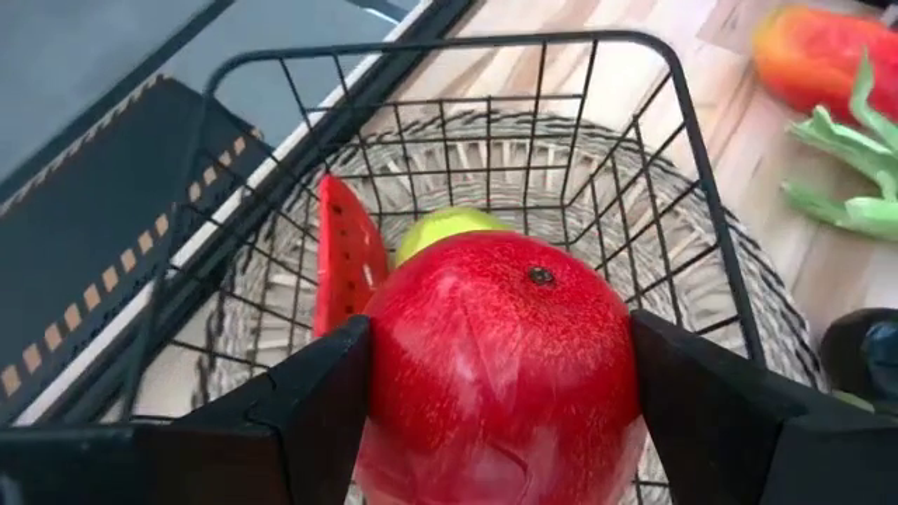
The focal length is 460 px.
To line up with the yellow-green fruit near (448, 223), the gripper must shift left.
Given the watermelon slice near (344, 260) and the red apple near (500, 366), the closer one to the gripper is the red apple.
The distance from the camera to the yellow-green fruit near (448, 223) is twenty-four centimetres.
